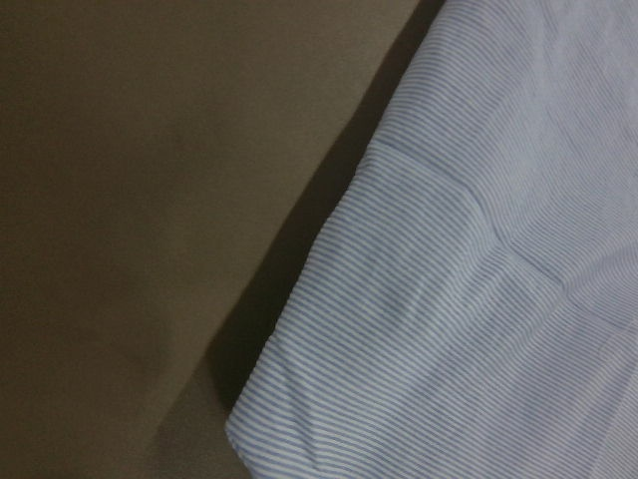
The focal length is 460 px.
- From where this photo was taken, how far away is the spot at pixel (197, 462)?
- 18.5 cm
- If I'm looking through this camera, how far away is the spot at pixel (212, 83)?
- 17.8 cm
- Find the depth of the spot at pixel (278, 341).
- 17.9 cm
- Could you estimate how far the spot at pixel (449, 95) is from the camera?
- 20.2 cm
- How far does the spot at pixel (213, 330) lie from the point of view of this shot?
- 18.5 cm
- Work out how far the spot at pixel (273, 67) is from the camera's viewpoint.
- 18.9 cm
- What is the distance between the camera and the spot at pixel (522, 340)?
- 24.6 cm
